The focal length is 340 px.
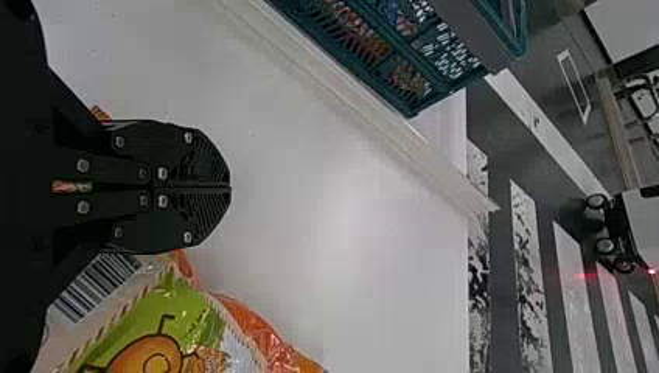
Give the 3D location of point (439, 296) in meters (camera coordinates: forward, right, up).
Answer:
(0.407, 0.126, -0.134)

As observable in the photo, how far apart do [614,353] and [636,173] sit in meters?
3.85

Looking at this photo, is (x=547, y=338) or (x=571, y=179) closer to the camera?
(x=547, y=338)

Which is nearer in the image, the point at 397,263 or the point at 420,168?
the point at 397,263

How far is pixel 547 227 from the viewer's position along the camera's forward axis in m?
2.75

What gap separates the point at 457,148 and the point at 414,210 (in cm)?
18.0

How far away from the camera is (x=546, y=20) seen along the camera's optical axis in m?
5.25

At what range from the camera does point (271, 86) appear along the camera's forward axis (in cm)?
33.8

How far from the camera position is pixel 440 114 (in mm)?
540

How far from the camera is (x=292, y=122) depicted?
1.122 feet

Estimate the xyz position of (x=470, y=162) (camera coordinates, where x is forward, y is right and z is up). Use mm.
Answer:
(2200, 884, 148)

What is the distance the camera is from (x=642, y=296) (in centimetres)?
408.5

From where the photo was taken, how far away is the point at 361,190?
0.38 m

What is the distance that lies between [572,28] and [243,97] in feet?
28.50

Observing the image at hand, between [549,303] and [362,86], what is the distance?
2.65 meters

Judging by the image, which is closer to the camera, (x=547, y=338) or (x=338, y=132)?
(x=338, y=132)

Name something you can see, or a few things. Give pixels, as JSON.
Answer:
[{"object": "bag", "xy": [156, 333]}]

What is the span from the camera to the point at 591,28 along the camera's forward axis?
801.5 cm
